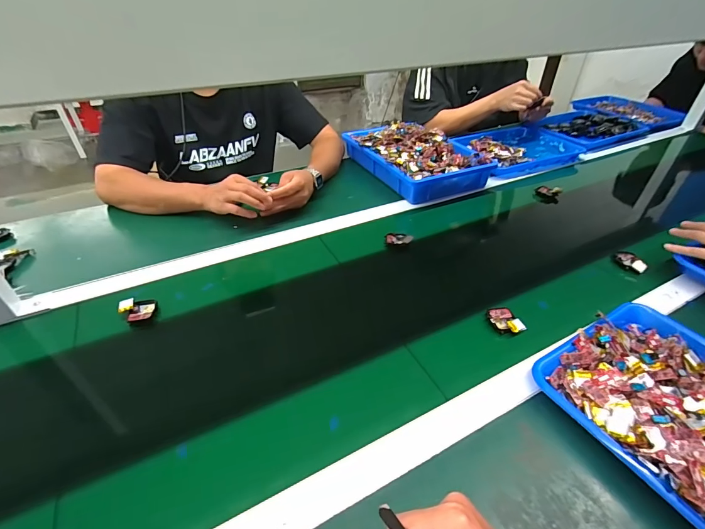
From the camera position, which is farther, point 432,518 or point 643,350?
point 643,350

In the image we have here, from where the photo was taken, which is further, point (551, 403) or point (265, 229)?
point (265, 229)

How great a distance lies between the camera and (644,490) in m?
0.334

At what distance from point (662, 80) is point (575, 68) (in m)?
0.428

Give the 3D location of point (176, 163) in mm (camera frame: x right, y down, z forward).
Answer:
(-432, -250, 872)

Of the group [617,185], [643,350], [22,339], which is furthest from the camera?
[617,185]

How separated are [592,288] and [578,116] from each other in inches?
38.01

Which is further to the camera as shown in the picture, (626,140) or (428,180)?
(626,140)

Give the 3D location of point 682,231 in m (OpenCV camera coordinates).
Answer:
(0.571, -0.057, 0.613)

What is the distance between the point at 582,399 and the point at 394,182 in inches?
22.48

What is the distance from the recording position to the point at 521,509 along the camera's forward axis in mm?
340

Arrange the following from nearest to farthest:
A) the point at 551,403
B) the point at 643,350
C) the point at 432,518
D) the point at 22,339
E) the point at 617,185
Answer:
the point at 432,518 → the point at 551,403 → the point at 643,350 → the point at 22,339 → the point at 617,185

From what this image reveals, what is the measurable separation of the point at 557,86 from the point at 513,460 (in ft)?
7.315

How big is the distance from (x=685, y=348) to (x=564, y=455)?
21.0 centimetres

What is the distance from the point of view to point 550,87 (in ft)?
6.480

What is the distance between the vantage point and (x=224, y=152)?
0.925 meters

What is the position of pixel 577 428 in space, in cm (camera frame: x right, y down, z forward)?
(24.1, 17.6, 38.1)

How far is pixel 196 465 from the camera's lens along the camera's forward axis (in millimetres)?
368

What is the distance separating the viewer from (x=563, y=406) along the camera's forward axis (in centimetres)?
39.3

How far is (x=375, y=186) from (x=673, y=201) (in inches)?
67.62

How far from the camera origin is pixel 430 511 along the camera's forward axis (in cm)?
27.1

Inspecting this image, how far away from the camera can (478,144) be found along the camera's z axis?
0.998m

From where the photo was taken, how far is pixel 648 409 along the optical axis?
1.248ft
